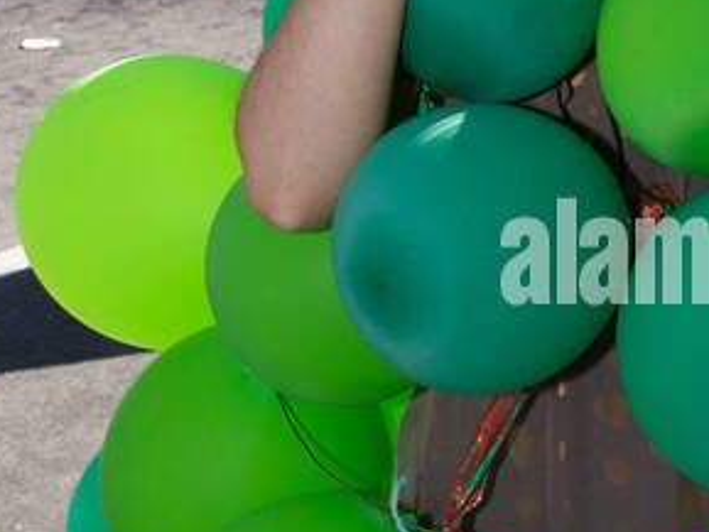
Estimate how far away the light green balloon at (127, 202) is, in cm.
204.7
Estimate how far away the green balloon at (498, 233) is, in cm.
162.2
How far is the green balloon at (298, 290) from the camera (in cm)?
186.0
